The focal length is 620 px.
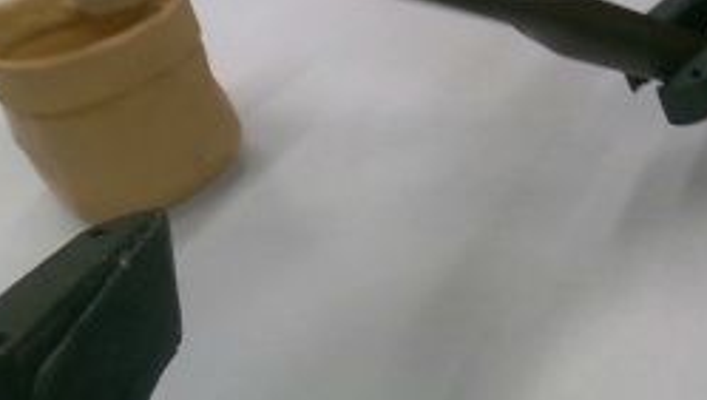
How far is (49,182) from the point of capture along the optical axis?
0.238 meters

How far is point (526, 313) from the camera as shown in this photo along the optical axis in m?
0.211

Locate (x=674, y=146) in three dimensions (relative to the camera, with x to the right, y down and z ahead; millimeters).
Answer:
(146, -25, 271)

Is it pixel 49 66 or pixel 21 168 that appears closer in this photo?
pixel 49 66

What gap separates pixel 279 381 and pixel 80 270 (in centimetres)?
13.5

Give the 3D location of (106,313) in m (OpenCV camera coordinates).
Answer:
(-0.029, 0.013, 0.074)

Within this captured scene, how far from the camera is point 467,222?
0.244 metres

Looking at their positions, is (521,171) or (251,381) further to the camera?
(521,171)

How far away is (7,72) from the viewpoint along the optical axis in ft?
0.653

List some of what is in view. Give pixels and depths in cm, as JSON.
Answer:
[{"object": "cup", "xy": [117, 103], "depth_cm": 21.5}]

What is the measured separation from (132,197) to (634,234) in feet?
0.638

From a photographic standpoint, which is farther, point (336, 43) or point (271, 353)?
point (336, 43)

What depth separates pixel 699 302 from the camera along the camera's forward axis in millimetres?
210

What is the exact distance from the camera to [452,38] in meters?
0.347

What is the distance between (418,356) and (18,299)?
15.1 centimetres

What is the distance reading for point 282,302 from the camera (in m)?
0.221

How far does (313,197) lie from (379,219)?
0.100 ft

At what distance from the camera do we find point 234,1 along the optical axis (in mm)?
391
